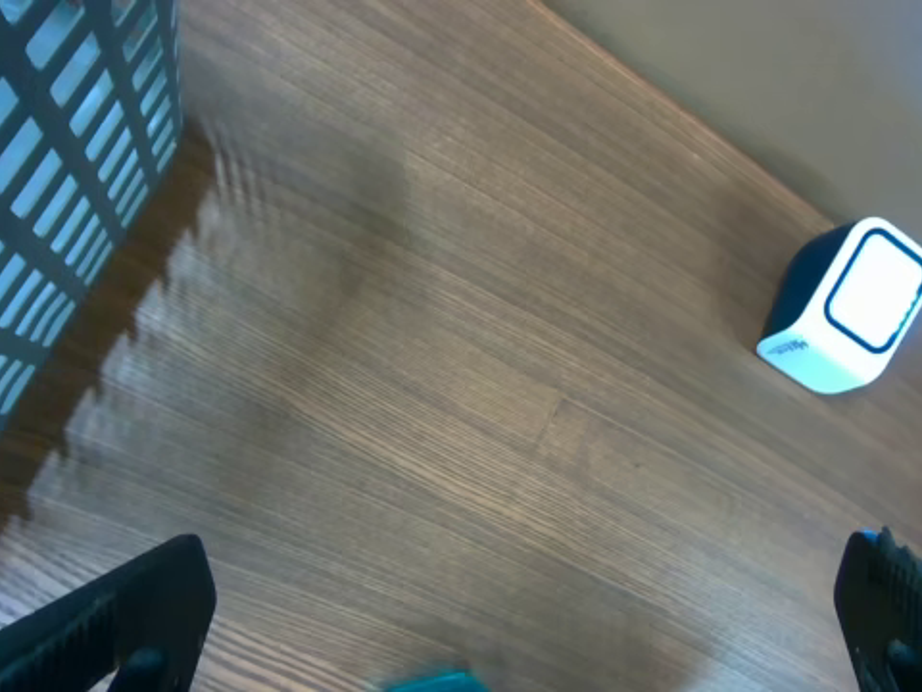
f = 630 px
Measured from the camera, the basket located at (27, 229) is 24.0 cm away.
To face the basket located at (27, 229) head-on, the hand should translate 19.4 cm left and 0.8 cm up.
